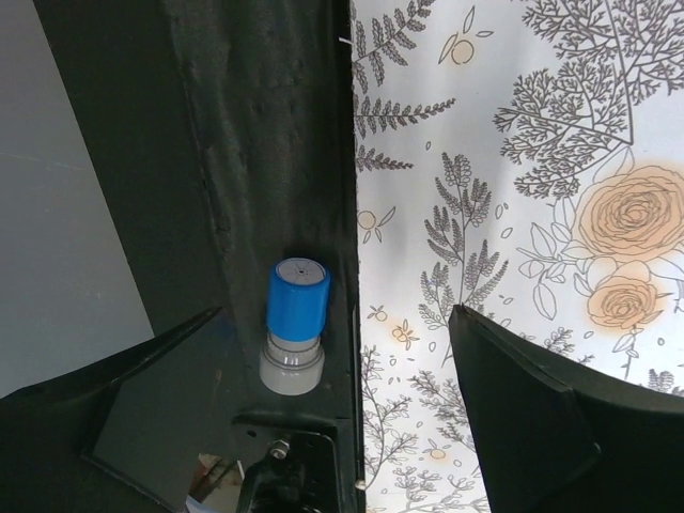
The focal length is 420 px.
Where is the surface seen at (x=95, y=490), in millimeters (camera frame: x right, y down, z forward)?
(-42, 39, 71)

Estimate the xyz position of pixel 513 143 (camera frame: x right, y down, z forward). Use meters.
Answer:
(0.063, -0.043, 0.153)

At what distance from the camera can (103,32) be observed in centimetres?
16.1

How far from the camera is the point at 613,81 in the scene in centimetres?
13.7

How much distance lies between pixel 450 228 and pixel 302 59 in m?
0.088

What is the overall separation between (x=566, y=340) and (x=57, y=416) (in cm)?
19.7

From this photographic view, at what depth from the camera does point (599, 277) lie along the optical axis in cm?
17.4

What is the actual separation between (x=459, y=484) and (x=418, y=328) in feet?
0.424

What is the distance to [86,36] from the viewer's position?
0.164 m

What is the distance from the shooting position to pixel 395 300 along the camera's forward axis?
200 mm

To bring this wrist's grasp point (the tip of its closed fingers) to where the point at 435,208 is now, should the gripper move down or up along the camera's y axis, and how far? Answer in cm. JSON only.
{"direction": "up", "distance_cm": 4.1}

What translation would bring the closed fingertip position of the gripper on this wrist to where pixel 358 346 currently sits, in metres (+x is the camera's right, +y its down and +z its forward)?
(0.010, 0.026, 0.074)

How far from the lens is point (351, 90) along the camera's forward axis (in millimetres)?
156

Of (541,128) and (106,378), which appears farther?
(541,128)

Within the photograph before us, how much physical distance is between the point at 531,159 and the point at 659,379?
0.128m

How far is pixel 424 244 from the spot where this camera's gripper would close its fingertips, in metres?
0.056

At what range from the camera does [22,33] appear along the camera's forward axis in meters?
0.168

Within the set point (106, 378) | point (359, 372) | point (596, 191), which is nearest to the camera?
point (106, 378)

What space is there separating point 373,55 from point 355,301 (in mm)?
110

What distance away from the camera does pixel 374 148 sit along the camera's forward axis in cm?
16.4

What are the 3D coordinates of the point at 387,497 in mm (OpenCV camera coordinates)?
(31, 163, 287)

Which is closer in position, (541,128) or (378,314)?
(541,128)

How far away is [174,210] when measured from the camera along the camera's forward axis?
0.651ft

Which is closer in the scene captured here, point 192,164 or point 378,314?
point 192,164

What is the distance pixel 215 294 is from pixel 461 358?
0.137m

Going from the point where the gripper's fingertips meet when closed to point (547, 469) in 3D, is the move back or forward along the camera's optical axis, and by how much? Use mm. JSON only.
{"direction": "back", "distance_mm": 71}

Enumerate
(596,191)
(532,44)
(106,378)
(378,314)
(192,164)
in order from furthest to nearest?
(378,314), (192,164), (596,191), (532,44), (106,378)
